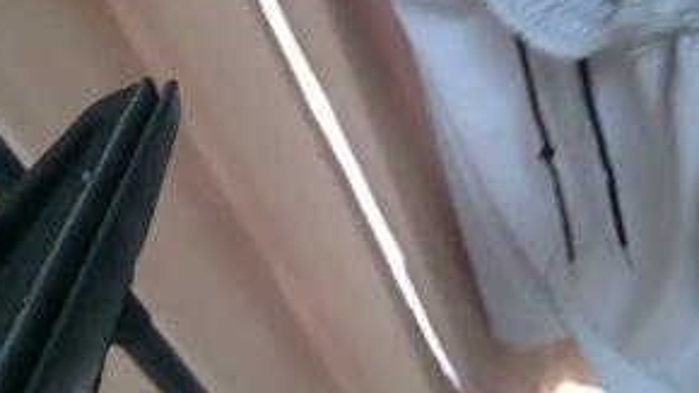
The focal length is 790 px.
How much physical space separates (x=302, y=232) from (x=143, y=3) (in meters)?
0.27

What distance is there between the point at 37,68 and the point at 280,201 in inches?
9.64

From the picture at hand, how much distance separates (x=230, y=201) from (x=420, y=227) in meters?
0.19

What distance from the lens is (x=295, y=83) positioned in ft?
2.06

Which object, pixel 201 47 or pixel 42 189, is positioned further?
pixel 201 47

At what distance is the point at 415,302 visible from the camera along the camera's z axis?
2.678 ft

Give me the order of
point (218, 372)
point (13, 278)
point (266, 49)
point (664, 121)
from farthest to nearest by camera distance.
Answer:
1. point (218, 372)
2. point (266, 49)
3. point (664, 121)
4. point (13, 278)

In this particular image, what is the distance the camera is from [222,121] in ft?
2.25

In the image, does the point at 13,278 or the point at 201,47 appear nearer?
the point at 13,278

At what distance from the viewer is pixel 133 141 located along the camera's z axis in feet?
0.43

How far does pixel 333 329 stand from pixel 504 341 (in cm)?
19.3

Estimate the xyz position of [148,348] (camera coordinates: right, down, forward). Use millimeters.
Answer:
(-113, 85, 454)

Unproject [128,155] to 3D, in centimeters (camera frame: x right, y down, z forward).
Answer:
(-3.6, -0.7, 13.0)

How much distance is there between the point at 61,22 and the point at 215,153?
181 mm

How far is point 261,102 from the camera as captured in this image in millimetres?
653

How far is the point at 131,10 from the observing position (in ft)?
2.02

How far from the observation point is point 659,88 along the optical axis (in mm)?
271

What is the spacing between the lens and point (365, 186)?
0.70m

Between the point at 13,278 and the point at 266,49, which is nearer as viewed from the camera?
the point at 13,278

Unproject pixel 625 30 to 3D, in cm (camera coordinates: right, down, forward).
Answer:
(8.8, -5.3, 24.4)

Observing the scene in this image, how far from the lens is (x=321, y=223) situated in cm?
75.2

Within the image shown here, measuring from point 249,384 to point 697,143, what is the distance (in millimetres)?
737

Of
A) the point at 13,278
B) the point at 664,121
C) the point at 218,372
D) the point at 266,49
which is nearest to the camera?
the point at 13,278
